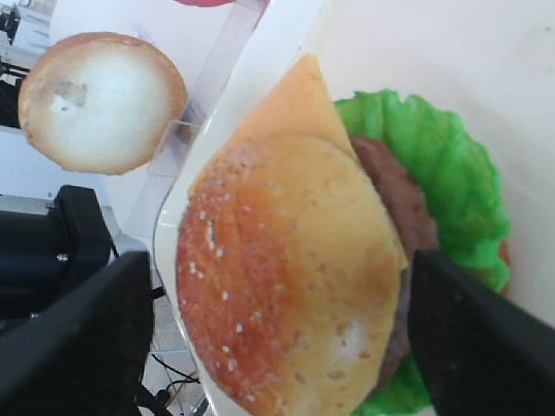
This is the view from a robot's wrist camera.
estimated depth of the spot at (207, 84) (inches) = 11
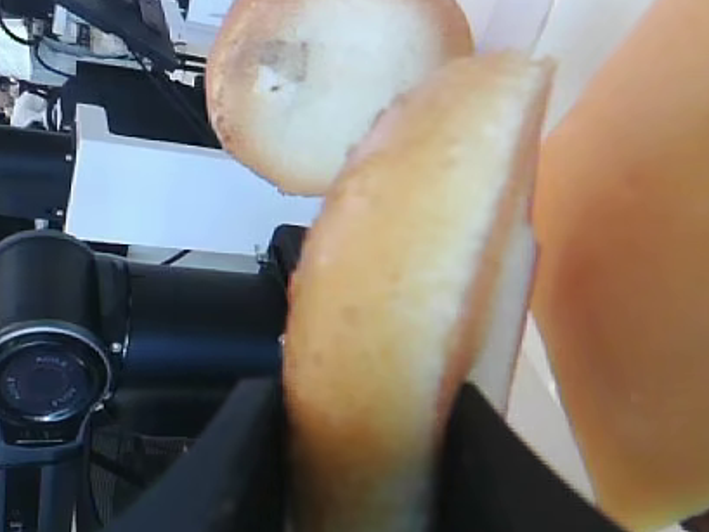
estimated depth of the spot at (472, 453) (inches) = 4
